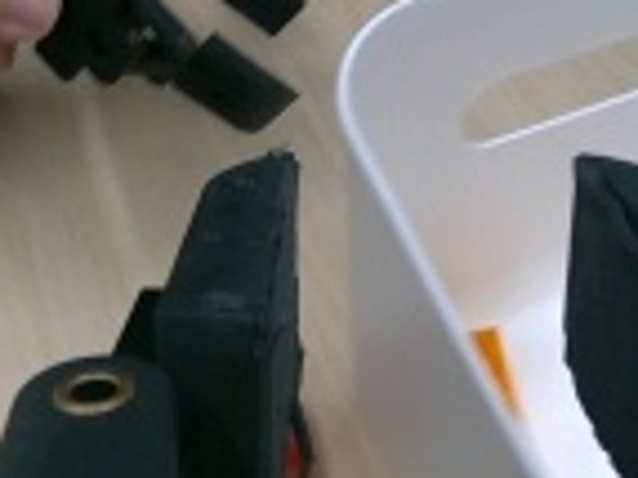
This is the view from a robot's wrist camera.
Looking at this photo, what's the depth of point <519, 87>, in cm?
40.3 cm.
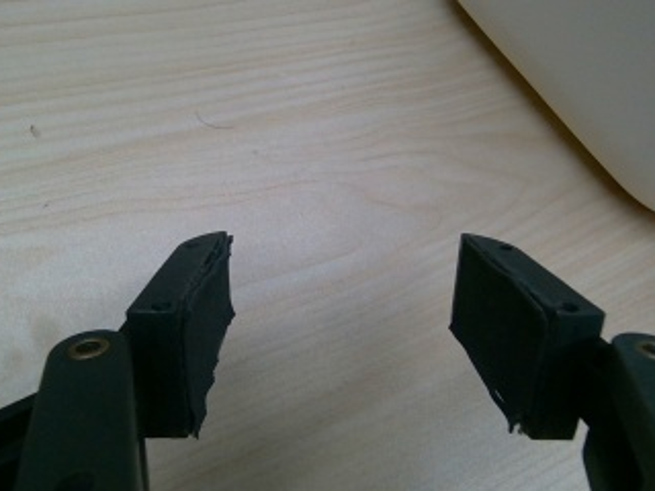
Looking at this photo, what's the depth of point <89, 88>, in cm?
14.8 cm.
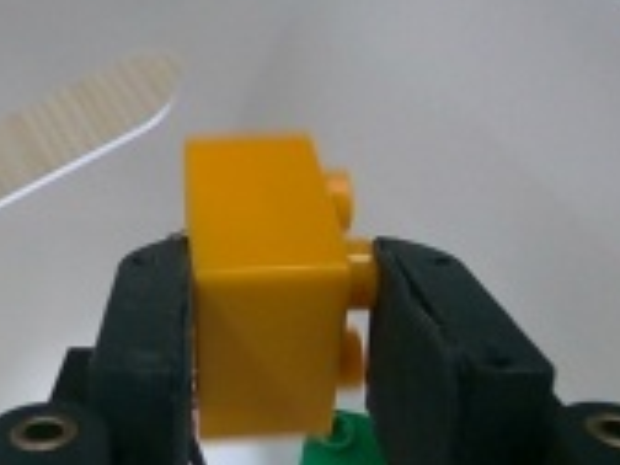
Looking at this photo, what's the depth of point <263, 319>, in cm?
10.1 cm.
